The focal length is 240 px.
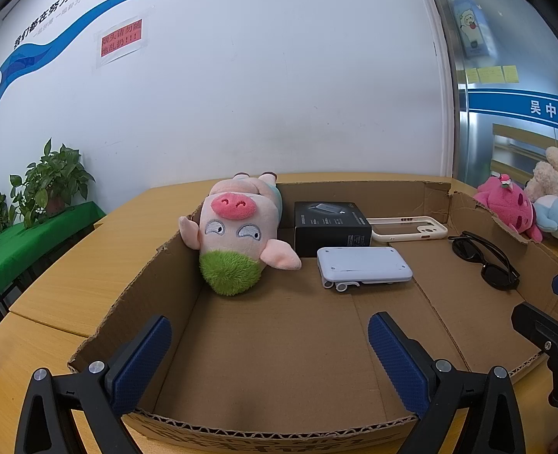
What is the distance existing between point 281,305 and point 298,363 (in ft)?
0.244

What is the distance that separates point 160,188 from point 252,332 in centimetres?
88.0

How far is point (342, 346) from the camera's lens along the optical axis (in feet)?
0.589

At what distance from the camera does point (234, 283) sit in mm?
231

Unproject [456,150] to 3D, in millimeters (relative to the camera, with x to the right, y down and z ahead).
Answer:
(847, -380, 862)

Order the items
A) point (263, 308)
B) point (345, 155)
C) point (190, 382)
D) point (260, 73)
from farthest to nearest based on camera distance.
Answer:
point (345, 155), point (260, 73), point (263, 308), point (190, 382)

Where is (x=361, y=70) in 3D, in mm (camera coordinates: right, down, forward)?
(334, -630, 759)

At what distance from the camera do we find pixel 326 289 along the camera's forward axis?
0.253m

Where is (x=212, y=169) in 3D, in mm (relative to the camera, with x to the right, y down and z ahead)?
(-263, -233, 907)

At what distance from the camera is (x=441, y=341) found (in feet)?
0.538

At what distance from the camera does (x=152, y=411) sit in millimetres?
118

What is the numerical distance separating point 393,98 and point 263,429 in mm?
1079

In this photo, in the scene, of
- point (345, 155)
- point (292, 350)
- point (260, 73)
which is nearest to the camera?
point (292, 350)

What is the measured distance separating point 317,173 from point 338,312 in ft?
2.404

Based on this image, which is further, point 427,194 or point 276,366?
point 427,194

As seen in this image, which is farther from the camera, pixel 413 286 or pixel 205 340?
pixel 413 286

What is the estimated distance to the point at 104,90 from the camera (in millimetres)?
721

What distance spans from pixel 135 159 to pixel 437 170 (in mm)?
1367

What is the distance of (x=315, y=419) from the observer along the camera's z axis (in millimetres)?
120

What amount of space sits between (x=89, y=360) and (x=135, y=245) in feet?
1.173

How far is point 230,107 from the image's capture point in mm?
814

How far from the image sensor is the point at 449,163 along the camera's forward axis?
2.948ft
